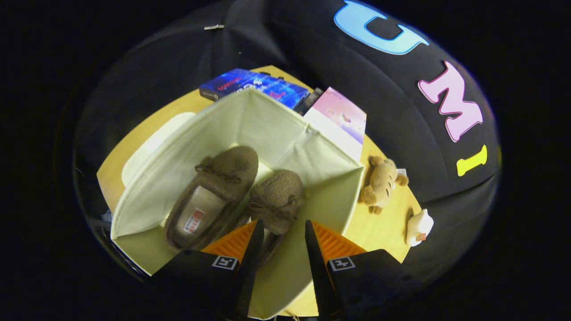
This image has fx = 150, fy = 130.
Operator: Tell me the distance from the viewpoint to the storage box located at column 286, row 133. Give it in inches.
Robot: about 7.8in
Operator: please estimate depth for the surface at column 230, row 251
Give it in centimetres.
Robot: about 7.8cm
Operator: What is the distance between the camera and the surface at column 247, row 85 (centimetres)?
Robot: about 33.6cm
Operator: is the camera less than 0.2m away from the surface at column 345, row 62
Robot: no
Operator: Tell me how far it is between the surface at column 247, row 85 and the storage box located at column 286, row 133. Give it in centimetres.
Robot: about 26.8cm
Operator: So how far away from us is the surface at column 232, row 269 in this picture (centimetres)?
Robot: about 5.3cm
